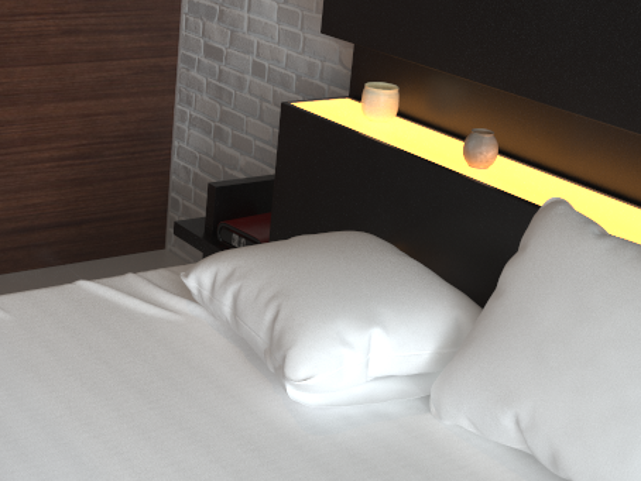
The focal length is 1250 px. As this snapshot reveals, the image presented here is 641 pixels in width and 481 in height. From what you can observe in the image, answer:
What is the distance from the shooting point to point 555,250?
7.32ft

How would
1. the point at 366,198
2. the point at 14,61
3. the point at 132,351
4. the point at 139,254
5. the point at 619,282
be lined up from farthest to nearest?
1. the point at 139,254
2. the point at 14,61
3. the point at 366,198
4. the point at 132,351
5. the point at 619,282

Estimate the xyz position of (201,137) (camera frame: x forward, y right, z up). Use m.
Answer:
(3.92, -0.37, 0.32)

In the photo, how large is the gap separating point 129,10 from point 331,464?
6.78ft

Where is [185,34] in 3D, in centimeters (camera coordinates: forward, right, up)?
(391, -42, 65)

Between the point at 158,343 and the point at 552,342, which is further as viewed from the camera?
the point at 158,343

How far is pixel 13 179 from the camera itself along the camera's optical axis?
3740 mm

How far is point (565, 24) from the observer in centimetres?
248

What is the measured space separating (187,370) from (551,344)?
68cm

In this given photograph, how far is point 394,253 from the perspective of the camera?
2.56 m

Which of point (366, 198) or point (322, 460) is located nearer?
point (322, 460)

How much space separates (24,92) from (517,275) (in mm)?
1929

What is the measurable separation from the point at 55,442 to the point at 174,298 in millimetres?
636

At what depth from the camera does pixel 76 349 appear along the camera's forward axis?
2.42 metres

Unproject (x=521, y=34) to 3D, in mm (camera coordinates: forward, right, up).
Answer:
(2575, 407, 420)

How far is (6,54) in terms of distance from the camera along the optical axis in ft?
11.8

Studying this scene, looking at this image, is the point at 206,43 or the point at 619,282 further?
the point at 206,43

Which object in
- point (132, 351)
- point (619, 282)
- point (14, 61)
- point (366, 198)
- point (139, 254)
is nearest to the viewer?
point (619, 282)

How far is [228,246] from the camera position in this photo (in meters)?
3.39

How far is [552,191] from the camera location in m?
2.58

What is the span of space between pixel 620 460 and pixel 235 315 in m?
0.80

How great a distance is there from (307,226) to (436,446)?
0.93 m

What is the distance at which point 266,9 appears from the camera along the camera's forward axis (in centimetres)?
355
